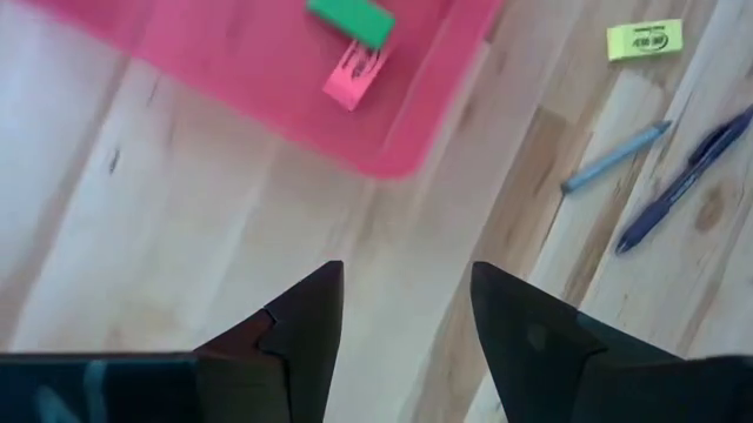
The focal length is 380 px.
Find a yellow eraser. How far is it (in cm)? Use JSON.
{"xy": [647, 39], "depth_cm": 24.8}
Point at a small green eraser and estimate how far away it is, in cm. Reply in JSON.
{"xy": [378, 21], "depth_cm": 20.9}
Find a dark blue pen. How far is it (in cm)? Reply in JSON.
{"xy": [727, 133], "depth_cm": 25.9}
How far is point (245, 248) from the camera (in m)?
0.224
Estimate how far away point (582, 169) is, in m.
0.253
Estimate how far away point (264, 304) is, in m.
0.228
